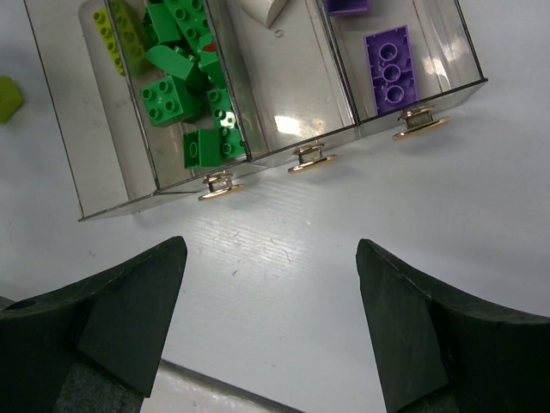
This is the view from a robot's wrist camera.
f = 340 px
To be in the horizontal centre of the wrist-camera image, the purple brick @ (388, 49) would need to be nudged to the left.
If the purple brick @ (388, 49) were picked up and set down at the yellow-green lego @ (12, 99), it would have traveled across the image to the left.
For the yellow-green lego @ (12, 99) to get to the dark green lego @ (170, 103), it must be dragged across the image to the right.
